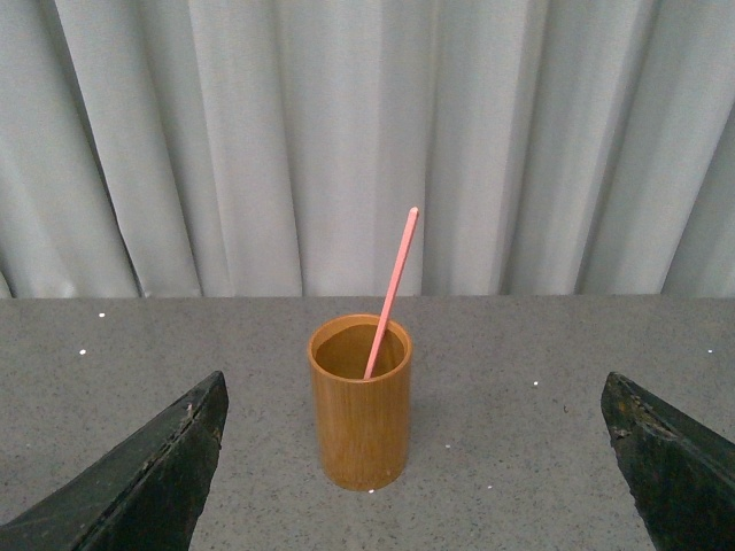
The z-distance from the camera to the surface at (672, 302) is 63 cm.
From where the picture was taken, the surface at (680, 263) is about 66 cm away.
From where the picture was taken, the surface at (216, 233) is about 61 cm away.
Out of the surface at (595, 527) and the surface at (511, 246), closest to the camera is the surface at (595, 527).
